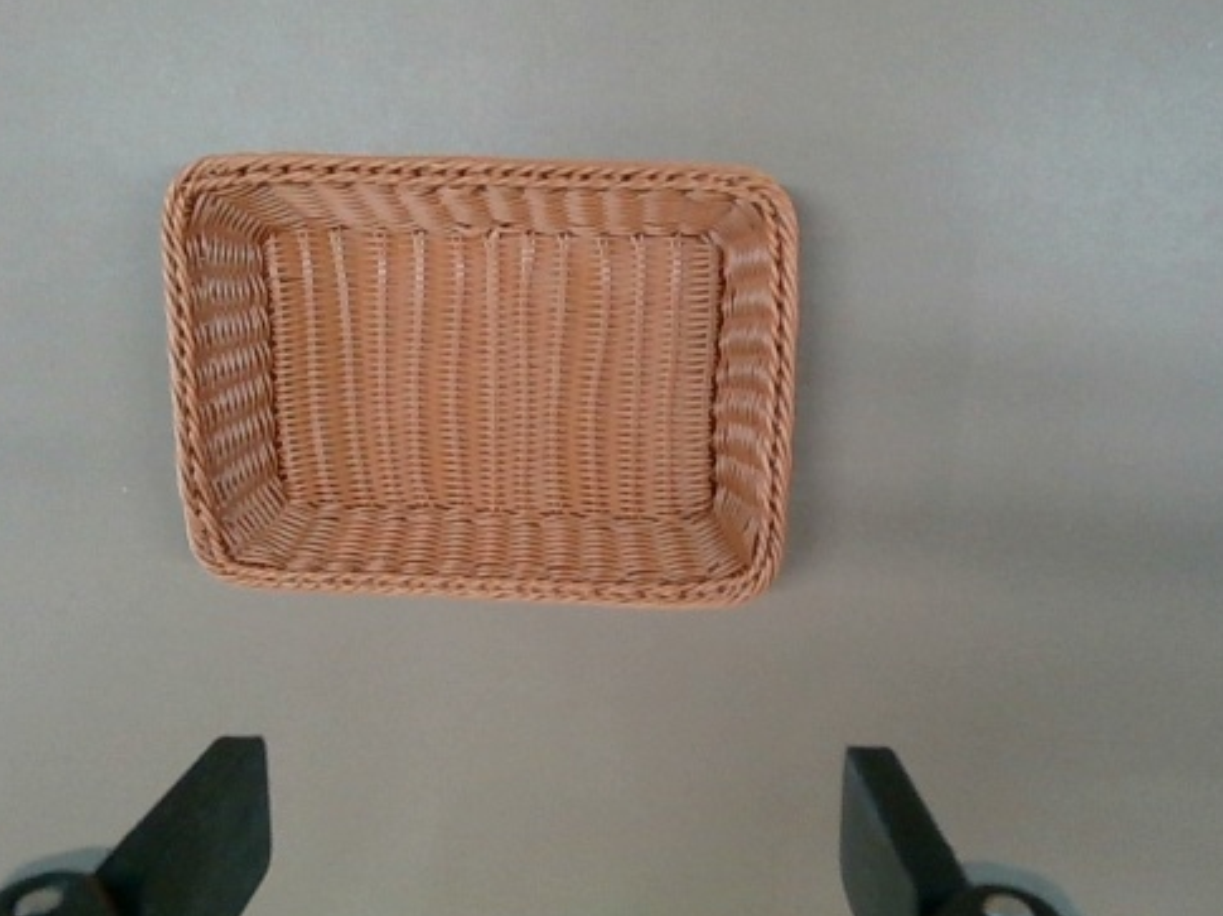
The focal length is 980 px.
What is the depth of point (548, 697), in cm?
63.8
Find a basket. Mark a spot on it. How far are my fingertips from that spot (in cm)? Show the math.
Where the fingertips would meet: pixel (556, 799), depth ≈ 16.4 cm
Basket: pixel (495, 379), depth ≈ 60.0 cm
Ahead = object depth − fingertip depth = 60.0 − 16.4 = 43.6 cm
Right of the fingertips ≈ -6.5 cm
Down from the fingertips ≈ -9.3 cm
Straight-line distance = √(ahead² + right² + down²) = √(43.6² + (-6.5)² + (-9.3)²) = 45.1 cm
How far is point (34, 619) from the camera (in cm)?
63.9
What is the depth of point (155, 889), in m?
0.115
